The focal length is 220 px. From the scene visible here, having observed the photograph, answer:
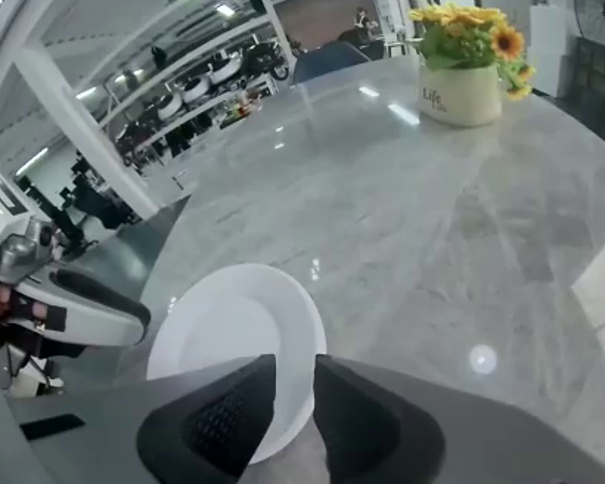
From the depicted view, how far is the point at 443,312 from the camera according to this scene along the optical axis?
0.128m

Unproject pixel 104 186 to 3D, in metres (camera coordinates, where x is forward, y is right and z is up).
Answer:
(2.202, -2.535, 0.710)

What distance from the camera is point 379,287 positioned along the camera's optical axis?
15.5cm

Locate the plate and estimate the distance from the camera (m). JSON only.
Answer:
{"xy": [230, 334], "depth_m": 0.168}

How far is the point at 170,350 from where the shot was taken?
16.7 cm

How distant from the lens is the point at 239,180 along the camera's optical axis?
354 mm

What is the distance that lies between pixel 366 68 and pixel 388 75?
0.668ft

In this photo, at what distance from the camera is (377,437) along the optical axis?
0.059 metres

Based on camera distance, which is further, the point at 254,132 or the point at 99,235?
the point at 99,235

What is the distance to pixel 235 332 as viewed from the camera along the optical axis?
0.167 meters

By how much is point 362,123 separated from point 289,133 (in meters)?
0.150

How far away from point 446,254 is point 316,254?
107mm

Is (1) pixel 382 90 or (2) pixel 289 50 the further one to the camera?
(2) pixel 289 50

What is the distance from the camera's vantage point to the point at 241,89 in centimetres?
155.3

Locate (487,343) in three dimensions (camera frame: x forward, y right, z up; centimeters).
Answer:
(10.5, 11.3, -6.1)

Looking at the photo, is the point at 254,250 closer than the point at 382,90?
Yes

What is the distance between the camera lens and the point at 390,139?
28.1 cm

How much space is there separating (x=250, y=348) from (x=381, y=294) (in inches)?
4.14
